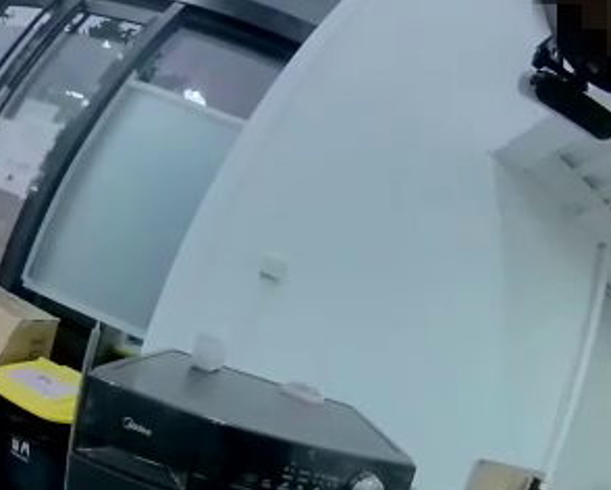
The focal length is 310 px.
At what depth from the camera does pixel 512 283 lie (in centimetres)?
148.1

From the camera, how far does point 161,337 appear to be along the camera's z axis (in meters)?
1.20

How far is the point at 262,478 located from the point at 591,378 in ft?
8.42

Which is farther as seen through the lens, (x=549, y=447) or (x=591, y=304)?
(x=591, y=304)

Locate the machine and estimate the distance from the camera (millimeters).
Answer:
(192, 459), 402 millimeters

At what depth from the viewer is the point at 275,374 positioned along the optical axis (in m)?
1.22

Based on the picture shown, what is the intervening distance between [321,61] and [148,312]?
147.7 centimetres

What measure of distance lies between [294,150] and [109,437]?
128.2 cm

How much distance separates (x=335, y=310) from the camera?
1.31 m

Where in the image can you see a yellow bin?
(36, 430)

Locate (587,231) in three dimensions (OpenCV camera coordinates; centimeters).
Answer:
(191.8, -24.1, 169.0)

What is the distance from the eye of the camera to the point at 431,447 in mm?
1198

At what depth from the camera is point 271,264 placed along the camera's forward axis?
52.38 inches

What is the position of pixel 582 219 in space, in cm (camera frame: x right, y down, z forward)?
(183.1, -31.8, 166.4)

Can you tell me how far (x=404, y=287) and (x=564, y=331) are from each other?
1.20m

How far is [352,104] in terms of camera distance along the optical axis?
1.56m

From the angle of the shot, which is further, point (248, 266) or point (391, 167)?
point (391, 167)

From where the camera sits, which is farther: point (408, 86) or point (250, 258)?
point (408, 86)

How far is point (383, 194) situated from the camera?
146.8 cm
